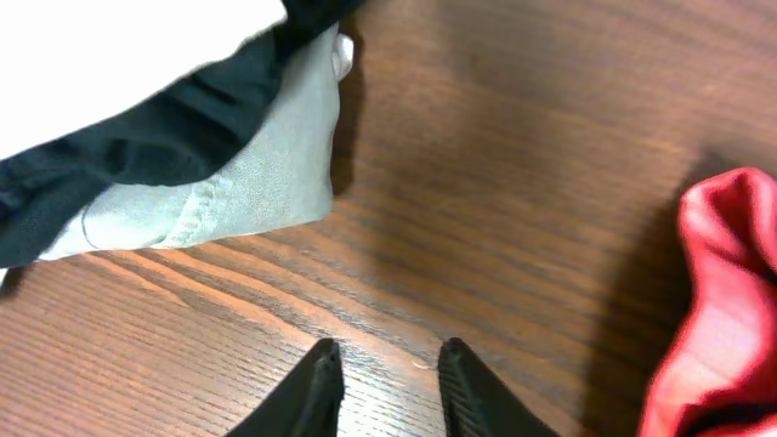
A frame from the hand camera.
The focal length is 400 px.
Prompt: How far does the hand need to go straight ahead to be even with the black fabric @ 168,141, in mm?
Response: Approximately 38 mm.

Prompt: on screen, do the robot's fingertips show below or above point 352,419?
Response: In the photo, the robot's fingertips are above point 352,419.

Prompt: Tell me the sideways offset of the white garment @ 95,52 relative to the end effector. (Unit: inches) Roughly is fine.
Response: For the white garment @ 95,52: 3 in to the left.

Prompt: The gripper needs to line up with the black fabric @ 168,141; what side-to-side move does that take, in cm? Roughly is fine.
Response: From here, 6 cm to the left.

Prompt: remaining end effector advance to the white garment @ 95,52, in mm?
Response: Around 31 mm forward.

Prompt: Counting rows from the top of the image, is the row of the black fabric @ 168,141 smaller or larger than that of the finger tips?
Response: The row number is smaller for the black fabric @ 168,141.

